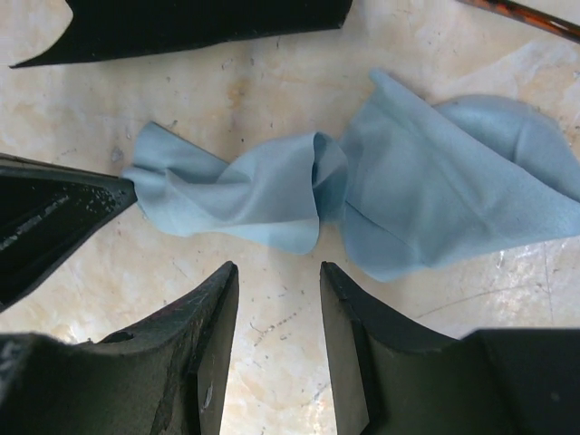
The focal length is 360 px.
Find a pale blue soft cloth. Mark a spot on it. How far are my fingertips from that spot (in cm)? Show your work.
Where the fingertips would meet: at (281, 268), depth ≈ 14.9 cm
Pale blue soft cloth: at (423, 185), depth ≈ 13.8 cm
Ahead = object depth - fingertip depth = 13.8 - 14.9 = -1.1 cm
Right of the fingertips ≈ 5.6 cm
Down from the fingertips ≈ -3.4 cm
Straight-line distance = √(ahead² + right² + down²) = √((-1.1)² + 5.6² + (-3.4)²) = 6.6 cm
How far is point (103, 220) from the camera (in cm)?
18.2
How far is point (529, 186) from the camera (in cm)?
10.0
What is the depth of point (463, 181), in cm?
11.6
